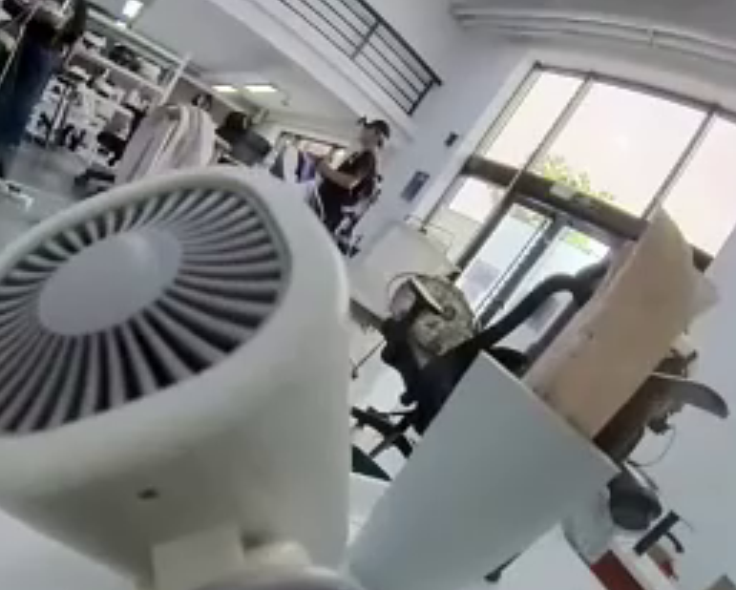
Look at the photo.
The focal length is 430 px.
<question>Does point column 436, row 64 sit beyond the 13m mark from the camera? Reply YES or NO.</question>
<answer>NO</answer>
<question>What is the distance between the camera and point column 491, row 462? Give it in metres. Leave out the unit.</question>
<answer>0.161</answer>
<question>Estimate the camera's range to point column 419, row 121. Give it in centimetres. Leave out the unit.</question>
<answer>668.0</answer>
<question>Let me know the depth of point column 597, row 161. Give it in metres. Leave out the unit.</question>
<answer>5.205</answer>
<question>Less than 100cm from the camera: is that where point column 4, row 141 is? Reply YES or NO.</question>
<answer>NO</answer>
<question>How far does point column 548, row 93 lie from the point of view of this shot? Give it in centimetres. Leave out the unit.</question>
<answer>589.8</answer>
